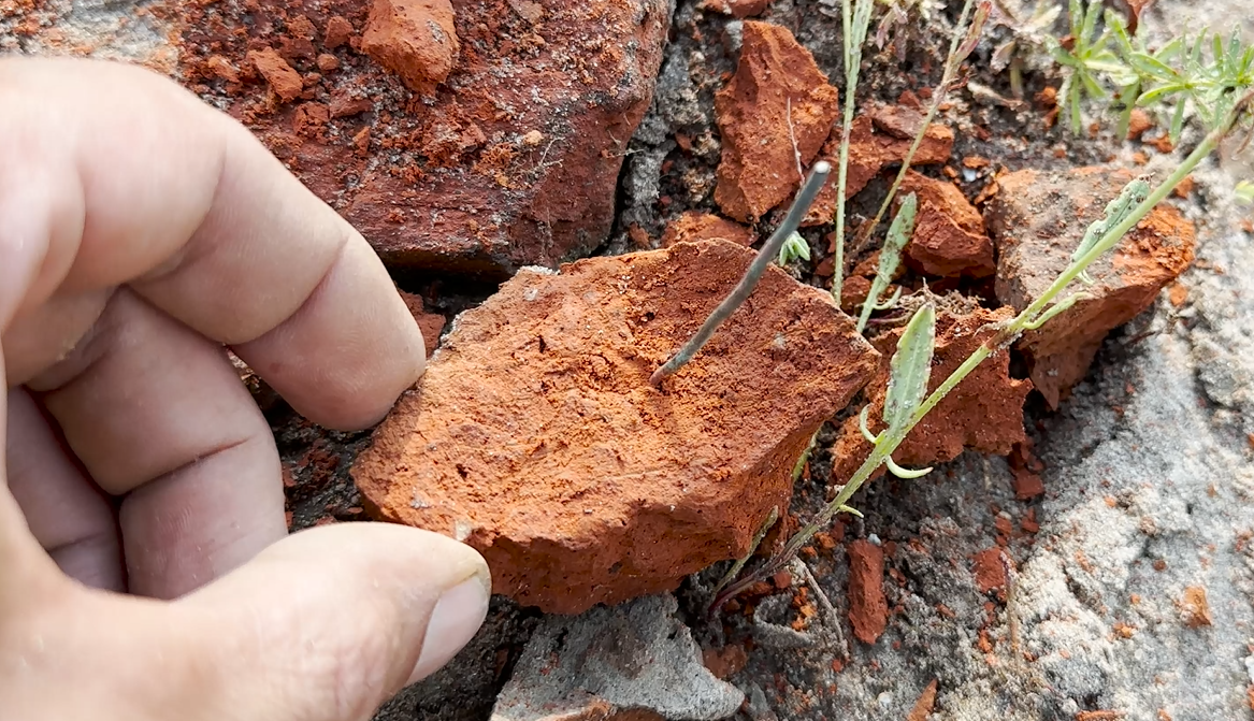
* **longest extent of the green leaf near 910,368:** 2 centimetres
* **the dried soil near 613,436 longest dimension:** 8 centimetres
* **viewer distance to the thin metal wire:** 15 centimetres
